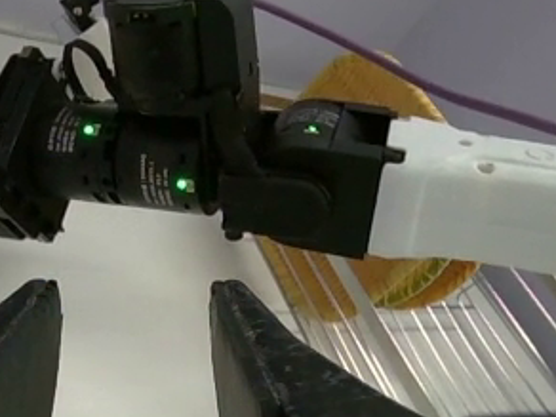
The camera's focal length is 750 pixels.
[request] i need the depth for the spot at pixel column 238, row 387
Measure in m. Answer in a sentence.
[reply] From the look of it, the spot at pixel column 238, row 387 is 0.10 m from the camera.
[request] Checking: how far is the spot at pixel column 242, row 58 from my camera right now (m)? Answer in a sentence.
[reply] From the look of it, the spot at pixel column 242, row 58 is 0.36 m from the camera.
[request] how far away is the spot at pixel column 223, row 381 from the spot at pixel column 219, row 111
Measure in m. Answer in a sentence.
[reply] Between the spot at pixel column 219, row 111 and the spot at pixel column 223, row 381, the distance is 0.25 m.
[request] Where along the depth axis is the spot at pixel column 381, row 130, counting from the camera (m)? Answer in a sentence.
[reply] Along the camera's viewing axis, the spot at pixel column 381, row 130 is 0.39 m out.
